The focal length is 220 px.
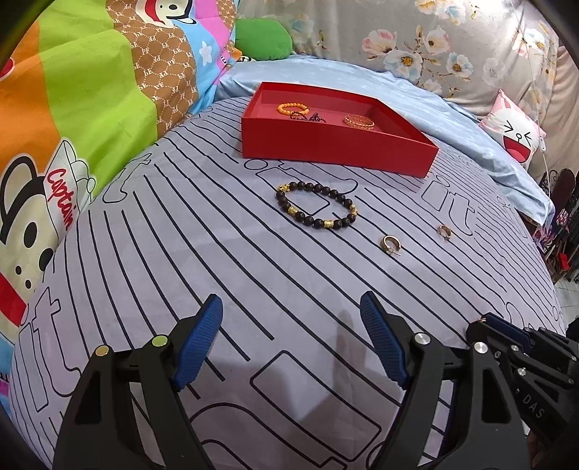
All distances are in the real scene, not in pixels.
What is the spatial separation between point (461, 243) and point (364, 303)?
0.160m

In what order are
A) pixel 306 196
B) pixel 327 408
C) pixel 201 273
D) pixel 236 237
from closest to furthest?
pixel 327 408 < pixel 201 273 < pixel 236 237 < pixel 306 196

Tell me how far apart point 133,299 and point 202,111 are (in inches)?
13.92

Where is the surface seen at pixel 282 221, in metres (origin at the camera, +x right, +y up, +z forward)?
(-0.005, 0.011, 0.175)

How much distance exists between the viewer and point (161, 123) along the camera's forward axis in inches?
10.43

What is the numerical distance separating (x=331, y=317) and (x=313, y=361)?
0.098 ft

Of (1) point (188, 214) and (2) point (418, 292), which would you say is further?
(1) point (188, 214)

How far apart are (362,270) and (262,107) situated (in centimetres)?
34.6

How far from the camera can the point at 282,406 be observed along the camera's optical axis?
0.090 m

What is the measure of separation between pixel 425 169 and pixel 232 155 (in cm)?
23.7

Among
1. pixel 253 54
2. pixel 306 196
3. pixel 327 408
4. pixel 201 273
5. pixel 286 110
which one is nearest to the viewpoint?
pixel 327 408

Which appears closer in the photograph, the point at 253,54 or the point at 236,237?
the point at 236,237

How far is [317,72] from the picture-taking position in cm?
58.1

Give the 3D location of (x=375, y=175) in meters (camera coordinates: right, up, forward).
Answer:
(0.099, 0.068, 0.236)

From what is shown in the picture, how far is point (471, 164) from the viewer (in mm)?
352

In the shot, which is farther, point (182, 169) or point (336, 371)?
point (182, 169)

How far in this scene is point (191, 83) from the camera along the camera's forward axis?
1.003 ft

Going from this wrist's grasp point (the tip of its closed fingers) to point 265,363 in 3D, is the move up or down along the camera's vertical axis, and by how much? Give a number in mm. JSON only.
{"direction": "down", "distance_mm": 34}

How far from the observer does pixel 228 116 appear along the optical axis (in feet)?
1.059

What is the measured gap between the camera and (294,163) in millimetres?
234

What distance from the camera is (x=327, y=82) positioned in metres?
0.464

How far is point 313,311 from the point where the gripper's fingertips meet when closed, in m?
0.019

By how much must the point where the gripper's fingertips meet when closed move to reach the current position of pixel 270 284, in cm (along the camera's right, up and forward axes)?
(-1.1, 0.3, 0.8)

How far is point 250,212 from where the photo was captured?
0.179 metres

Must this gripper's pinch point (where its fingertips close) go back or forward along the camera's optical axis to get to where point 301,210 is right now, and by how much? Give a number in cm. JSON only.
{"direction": "forward", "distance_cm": 5.6}

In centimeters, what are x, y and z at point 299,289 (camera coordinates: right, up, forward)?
(0.7, -3.4, 13.8)
